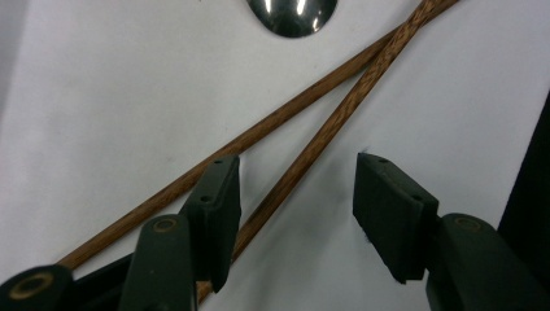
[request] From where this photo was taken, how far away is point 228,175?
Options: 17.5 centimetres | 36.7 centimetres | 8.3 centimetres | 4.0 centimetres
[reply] 8.3 centimetres
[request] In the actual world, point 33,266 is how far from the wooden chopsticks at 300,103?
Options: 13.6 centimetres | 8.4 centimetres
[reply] 13.6 centimetres
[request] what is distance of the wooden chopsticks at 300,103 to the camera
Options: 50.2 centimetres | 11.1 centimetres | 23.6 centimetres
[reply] 11.1 centimetres
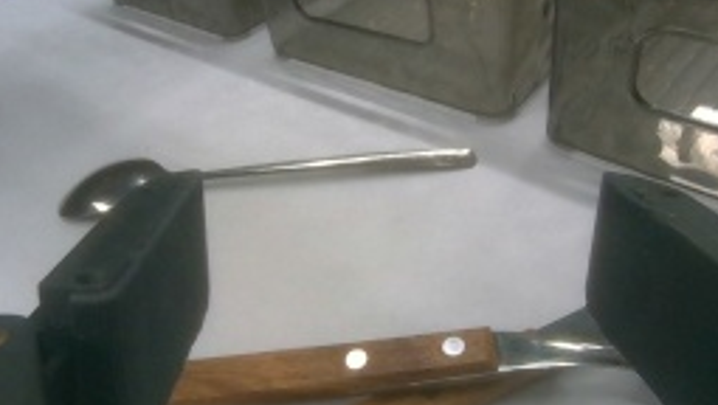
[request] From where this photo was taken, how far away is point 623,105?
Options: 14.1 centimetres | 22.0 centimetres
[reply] 22.0 centimetres
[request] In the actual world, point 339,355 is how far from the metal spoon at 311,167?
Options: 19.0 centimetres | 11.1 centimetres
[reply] 11.1 centimetres
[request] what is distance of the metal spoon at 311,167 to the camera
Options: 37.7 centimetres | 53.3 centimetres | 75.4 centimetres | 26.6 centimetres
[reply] 26.6 centimetres
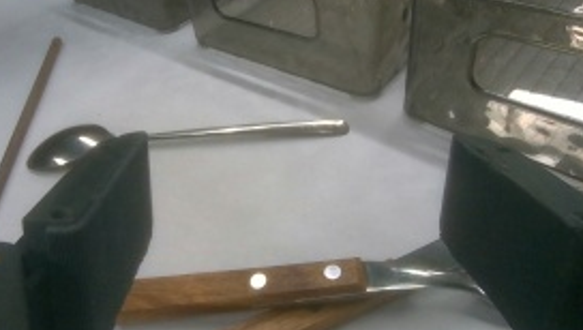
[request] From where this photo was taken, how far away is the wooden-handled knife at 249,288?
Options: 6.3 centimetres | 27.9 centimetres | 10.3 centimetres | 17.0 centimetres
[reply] 17.0 centimetres
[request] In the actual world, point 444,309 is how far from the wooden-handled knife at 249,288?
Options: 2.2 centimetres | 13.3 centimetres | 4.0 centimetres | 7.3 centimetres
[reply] 7.3 centimetres
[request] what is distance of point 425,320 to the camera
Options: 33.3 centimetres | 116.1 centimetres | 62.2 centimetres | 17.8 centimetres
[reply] 17.8 centimetres
